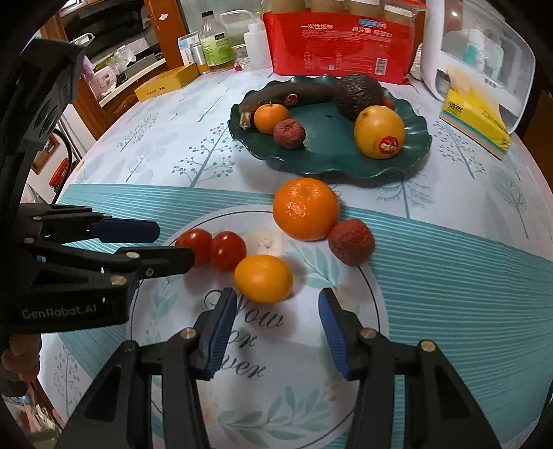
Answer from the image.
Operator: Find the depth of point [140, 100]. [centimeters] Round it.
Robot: Approximately 43 cm
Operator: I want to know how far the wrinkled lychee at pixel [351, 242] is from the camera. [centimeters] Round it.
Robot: Approximately 12 cm
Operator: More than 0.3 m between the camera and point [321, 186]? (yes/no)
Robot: No
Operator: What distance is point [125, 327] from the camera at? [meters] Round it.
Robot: Approximately 0.13 m
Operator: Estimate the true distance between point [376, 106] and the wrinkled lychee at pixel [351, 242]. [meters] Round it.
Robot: Approximately 0.14 m
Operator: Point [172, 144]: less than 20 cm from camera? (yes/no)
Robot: No
